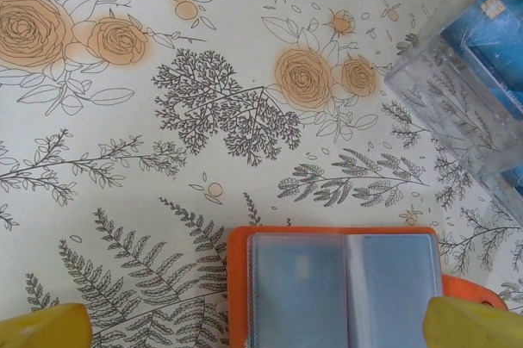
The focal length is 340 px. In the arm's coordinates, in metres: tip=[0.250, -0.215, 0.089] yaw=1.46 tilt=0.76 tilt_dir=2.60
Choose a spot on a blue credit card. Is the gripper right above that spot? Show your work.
Blue credit card: at (485, 36)
Where the gripper would land: (199, 298)
Error right in the image ≈ 0.165 m
Error up in the image ≈ 0.151 m
Image right, in the arm's axes = (cos(yaw), sin(yaw)) = (cos(1.46), sin(1.46)) = (0.111, 0.994)
Image up, in the arm's axes = (-sin(yaw), cos(yaw)) = (-0.994, 0.111)
Move = error right * image right + error up * image up = 0.165 * (0.111, 0.994) + 0.151 * (-0.994, 0.111) = (-0.132, 0.181) m
Target = tip + move = (0.250, -0.215) + (-0.132, 0.181) = (0.118, -0.034) m
Length of the move = sqrt((-0.132)^2 + 0.181^2) = 0.224 m
Lined up (within 0.02 m)? 0.224 >= 0.02, so no
